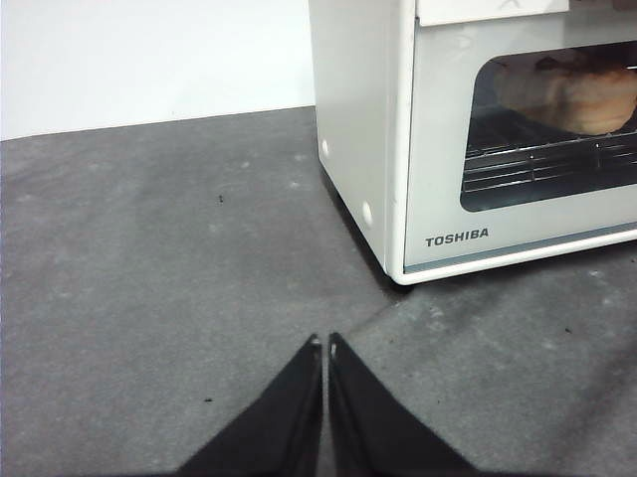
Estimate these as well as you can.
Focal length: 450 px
What lateral and vertical jog brings the TCP onto the line toward the bread? Tell me briefly. Answer: Shift it 0.162 meters right and 0.057 meters up.
Ignoring left-right and up-down, how far ahead of the fingers along the approach axis is the bread? Tell me briefly. Answer: That'd be 0.183 meters.
